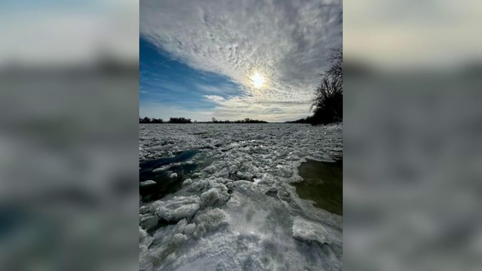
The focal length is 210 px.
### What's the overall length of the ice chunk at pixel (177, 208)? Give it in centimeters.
roughly 75.0 centimeters

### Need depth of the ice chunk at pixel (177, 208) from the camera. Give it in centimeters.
roughly 345.3 centimeters

